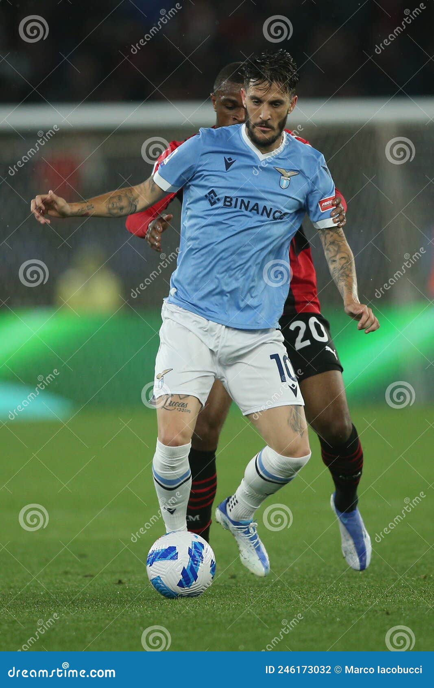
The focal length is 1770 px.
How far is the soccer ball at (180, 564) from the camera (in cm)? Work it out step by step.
Edges: (145, 564), (215, 564)
Real size ≈ 27.5 cm
Size in pixels = 215 - 145 = 70 px
Distance = focal length × real size / size in pixels = 1770 × 27.5 / 70 = 695.4 cm
